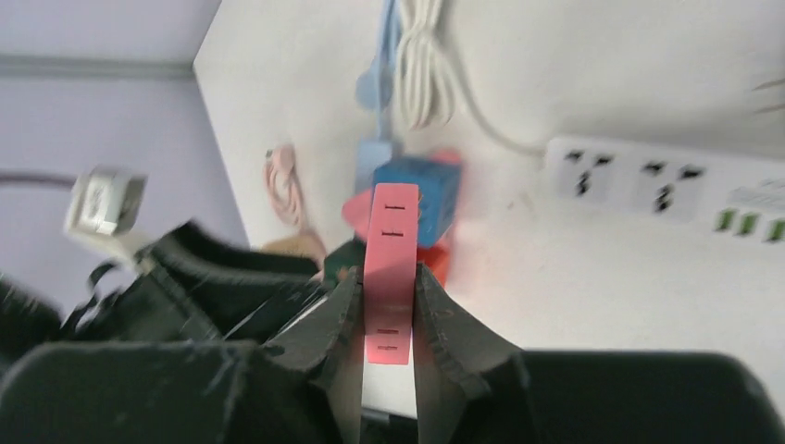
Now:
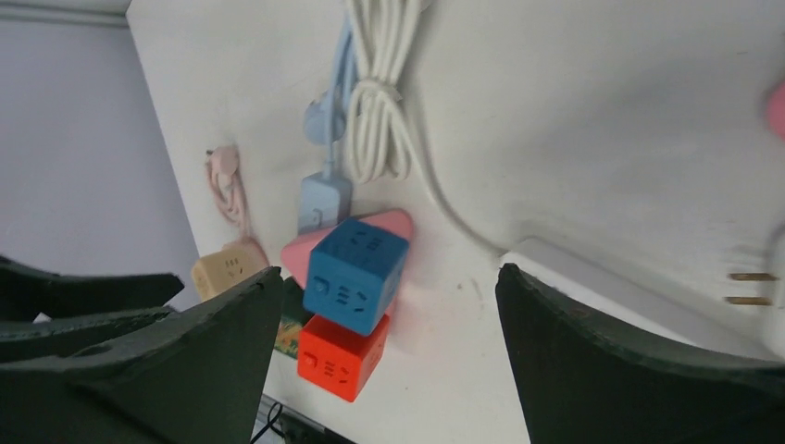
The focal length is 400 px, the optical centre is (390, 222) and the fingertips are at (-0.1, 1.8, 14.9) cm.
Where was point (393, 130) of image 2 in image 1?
[436, 72]
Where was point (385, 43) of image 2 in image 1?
out of view
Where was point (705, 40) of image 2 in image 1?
out of view
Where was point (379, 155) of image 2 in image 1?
[425, 97]
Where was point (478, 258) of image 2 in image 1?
[524, 170]
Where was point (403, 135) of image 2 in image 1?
[445, 71]
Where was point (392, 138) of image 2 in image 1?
[435, 80]
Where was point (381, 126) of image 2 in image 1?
[425, 70]
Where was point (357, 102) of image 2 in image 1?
[402, 56]
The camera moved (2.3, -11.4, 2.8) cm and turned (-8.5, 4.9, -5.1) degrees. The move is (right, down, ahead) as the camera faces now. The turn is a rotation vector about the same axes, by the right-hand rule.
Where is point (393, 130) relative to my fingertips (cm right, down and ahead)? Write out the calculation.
Same point in image 1: (436, 72)
Lens distortion: small
With the camera's turn undone = (436, 72) rotated by (8.5, -4.9, 5.1) degrees = (420, 5)
Shift in y = 5 − 130 = -125 px
Pixels from centre = 5 − 222 = -217 px
Depth = (focal length × move down − pixels from centre × move ahead) / shift = (400 × (-11.4) − (-217) × 2.8) / (-125) = (-4560 − (-607.6)) / (-125) = -3952.4 / (-125) = 31.6 cm
Right of the camera = (x − centre x) × depth / focal length = (393 − 390) × 31.6 / 400 = 0.2 cm
Down from the camera = (y − centre y) × depth / focal length = (130 − 222) × 31.6 / 400 = -7.3 cm
From the fingertips = (right, down, depth) − fingertips = (0.2, -7.3, 31.6) − (-0.1, 1.8, 14.9) = (0.3, -9.1, 16.7) cm
Between the fingers? no
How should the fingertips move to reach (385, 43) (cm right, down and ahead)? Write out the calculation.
Same point in image 1: out of view, so can't triangulate
Estimated depth ≈ 27.6 cm
Right of the camera = (x − centre x) × depth / focal length = (385 − 390) × 27.6 / 400 = -0.3 cm
Down from the camera = (y − centre y) × depth / focal length = (43 − 222) × 27.6 / 400 = -12.4 cm
From the fingertips = (right, down, depth) − fingertips = (-0.3, -12.4, 27.6) − (-0.1, 1.8, 14.9) = (-0.2, -14.2, 12.7) cm
Between the fingers? no
